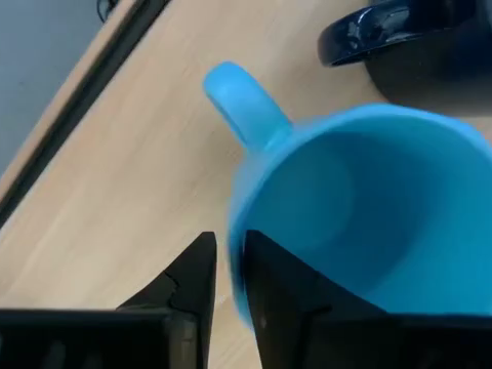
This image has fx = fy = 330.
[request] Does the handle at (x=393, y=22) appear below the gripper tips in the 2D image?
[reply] No.
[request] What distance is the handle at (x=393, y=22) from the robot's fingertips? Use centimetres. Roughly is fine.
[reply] Looks like 10 cm.
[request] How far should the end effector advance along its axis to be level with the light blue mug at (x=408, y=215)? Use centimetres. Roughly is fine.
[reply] Still 3 cm.
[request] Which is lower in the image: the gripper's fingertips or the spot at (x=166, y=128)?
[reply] In the image, the gripper's fingertips appear lower than the spot at (x=166, y=128).
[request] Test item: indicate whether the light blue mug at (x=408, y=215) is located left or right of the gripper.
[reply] right
